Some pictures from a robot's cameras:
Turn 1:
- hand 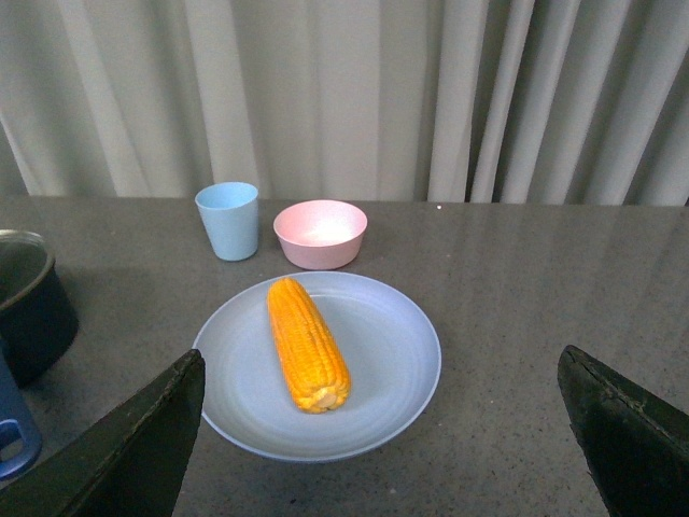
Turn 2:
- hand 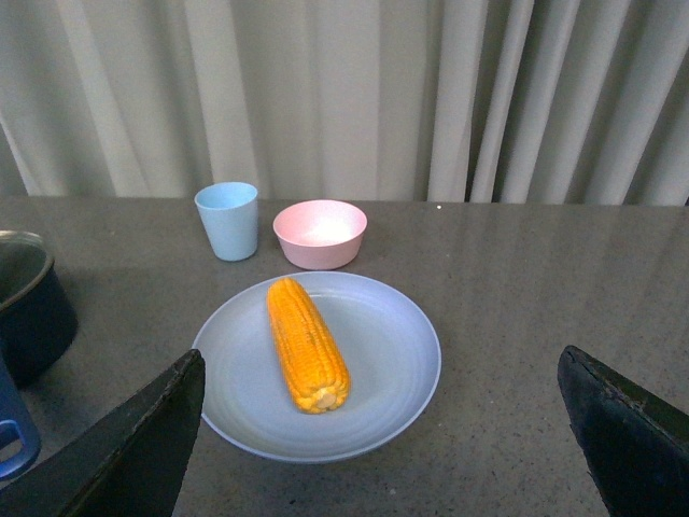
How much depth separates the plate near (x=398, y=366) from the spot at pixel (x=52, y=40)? 21.4 centimetres
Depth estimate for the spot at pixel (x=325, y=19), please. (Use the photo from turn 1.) 55.3 centimetres
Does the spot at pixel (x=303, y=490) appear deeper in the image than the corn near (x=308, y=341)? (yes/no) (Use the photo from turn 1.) No
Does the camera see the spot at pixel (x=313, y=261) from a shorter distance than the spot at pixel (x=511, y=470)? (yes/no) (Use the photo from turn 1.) No
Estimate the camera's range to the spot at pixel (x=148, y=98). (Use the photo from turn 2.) 63.0 centimetres
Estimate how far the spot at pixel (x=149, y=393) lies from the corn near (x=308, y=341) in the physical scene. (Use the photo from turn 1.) 28.8 centimetres
